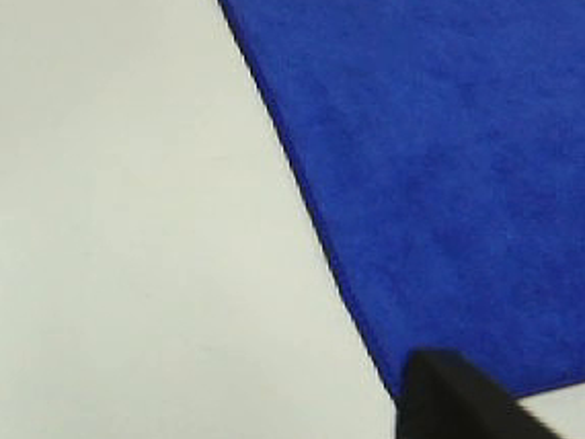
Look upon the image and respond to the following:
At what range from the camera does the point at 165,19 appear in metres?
0.537

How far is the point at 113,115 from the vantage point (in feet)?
1.609

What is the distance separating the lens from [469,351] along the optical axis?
0.425 meters

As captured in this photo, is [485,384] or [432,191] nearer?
[485,384]

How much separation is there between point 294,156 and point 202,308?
9.5 centimetres

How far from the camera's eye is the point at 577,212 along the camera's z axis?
474 millimetres

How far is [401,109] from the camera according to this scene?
50.5cm

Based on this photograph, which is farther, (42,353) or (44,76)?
(44,76)

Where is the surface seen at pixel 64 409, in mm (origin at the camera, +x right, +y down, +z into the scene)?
(-88, 74, 392)

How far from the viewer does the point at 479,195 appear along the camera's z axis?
1.559 feet

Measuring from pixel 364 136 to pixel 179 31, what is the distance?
0.386 feet

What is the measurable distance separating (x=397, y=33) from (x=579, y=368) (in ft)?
0.662

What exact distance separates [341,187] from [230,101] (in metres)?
0.075

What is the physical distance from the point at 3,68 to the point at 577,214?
0.285 metres

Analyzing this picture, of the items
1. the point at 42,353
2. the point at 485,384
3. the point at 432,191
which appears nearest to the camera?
the point at 485,384

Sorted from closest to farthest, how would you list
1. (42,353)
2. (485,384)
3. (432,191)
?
1. (485,384)
2. (42,353)
3. (432,191)

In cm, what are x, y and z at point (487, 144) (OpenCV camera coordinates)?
(9.1, -3.6, 49.5)

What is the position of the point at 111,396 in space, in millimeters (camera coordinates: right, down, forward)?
(-71, 70, 397)

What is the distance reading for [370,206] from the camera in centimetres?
46.6

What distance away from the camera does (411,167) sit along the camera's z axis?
0.483 m

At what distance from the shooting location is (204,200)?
0.461 metres

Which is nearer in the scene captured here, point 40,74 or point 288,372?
point 288,372

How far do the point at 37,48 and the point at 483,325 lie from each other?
0.859 feet
